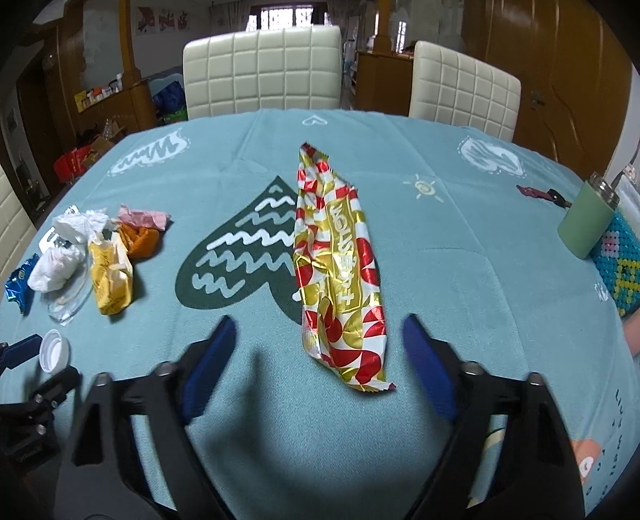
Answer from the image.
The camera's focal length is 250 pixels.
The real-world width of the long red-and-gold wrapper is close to 5.1 cm.
